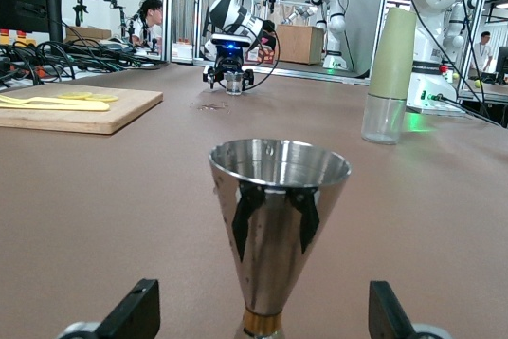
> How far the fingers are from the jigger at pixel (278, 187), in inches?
around 2.7in
